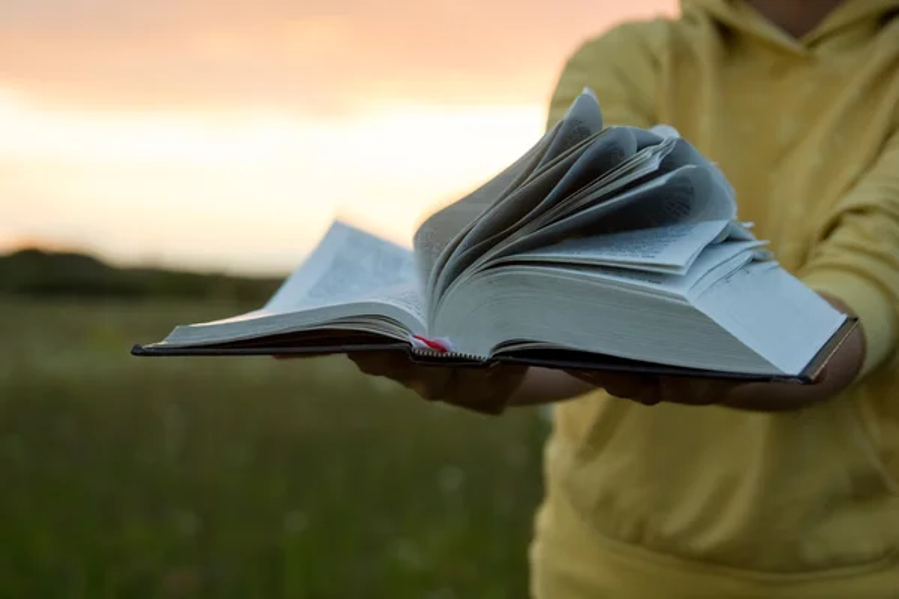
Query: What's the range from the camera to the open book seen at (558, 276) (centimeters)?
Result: Approximately 68.9 centimeters.
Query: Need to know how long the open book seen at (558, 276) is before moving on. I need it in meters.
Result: Approximately 0.310 meters.
